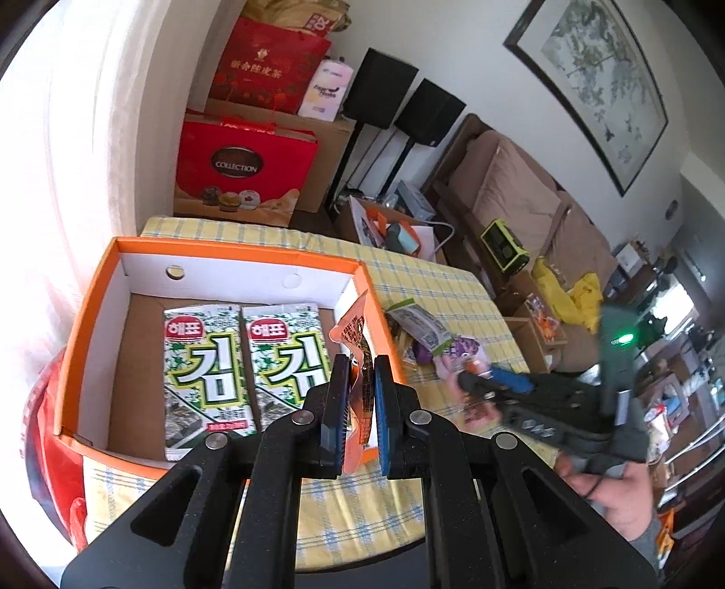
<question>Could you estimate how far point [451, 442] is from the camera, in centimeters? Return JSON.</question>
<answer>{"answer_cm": 6.7}</answer>
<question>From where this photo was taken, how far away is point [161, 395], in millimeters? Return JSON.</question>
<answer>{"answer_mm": 178}</answer>
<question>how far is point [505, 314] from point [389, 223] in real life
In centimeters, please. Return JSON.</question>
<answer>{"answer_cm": 44.5}</answer>
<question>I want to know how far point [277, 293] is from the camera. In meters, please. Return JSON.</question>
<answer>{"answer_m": 0.276}</answer>
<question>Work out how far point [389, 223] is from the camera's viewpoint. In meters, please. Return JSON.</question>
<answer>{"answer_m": 0.857}</answer>
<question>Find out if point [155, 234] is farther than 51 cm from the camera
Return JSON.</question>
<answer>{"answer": false}</answer>
